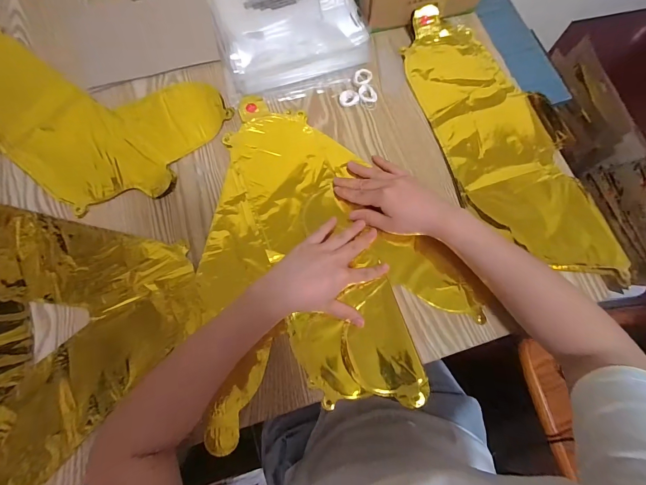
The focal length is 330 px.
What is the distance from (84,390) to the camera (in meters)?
0.377

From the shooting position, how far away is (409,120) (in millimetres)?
482

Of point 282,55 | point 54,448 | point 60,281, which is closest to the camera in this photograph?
point 54,448

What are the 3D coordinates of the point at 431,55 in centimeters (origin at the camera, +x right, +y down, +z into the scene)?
(16.6, -28.5, 51.0)

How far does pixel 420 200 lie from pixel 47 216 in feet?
1.568

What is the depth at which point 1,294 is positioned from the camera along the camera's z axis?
16.18 inches

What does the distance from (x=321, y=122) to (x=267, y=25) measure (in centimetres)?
18.5

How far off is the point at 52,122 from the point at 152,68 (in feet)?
0.526

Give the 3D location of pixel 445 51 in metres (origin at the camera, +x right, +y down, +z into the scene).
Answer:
(0.186, -0.290, 0.510)

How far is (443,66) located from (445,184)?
0.198 metres

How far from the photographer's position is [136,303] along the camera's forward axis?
404mm

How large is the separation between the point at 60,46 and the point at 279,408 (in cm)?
62.2

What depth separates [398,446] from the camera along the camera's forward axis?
0.476 m

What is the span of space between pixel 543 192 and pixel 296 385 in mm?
402

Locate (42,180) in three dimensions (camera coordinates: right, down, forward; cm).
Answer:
(-37.3, -8.2, 44.5)

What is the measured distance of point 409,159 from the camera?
0.464 metres

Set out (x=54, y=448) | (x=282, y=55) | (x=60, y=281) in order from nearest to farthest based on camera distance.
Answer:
(x=54, y=448) → (x=60, y=281) → (x=282, y=55)

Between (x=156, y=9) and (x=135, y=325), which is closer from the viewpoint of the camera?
(x=135, y=325)

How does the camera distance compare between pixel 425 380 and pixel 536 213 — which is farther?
pixel 536 213

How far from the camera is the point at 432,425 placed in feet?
1.592

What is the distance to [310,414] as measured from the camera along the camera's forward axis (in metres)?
0.542

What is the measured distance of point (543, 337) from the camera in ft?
1.150

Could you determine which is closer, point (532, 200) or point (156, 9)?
point (532, 200)
